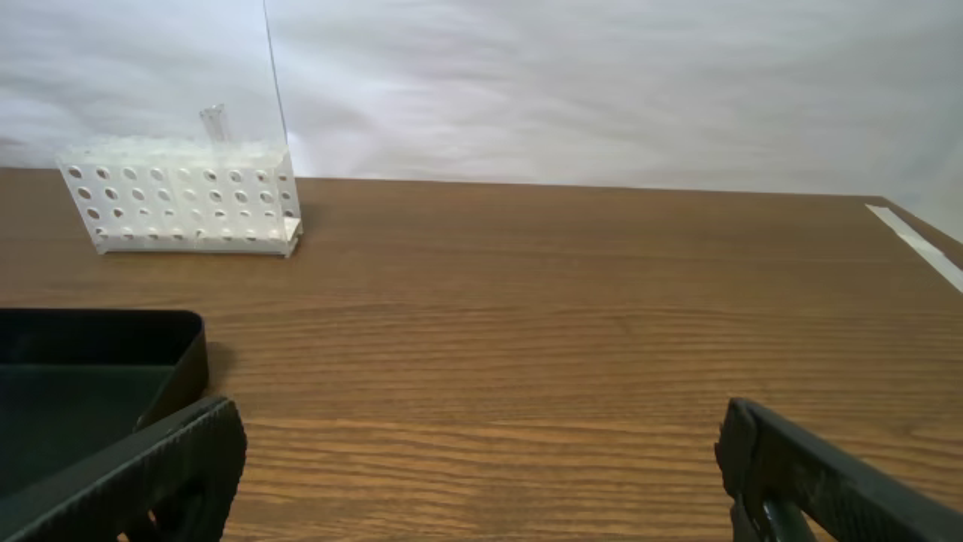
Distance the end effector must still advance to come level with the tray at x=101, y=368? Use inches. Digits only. 7.3
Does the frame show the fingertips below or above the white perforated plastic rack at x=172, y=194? Below
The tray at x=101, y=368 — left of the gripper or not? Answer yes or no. Yes
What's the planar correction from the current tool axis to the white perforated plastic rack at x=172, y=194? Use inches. left 10.8 / down 2.6
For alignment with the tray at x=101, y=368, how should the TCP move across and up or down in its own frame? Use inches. left 10.3 / down 5.5
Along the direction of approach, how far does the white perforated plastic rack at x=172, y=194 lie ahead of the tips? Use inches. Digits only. 13.1
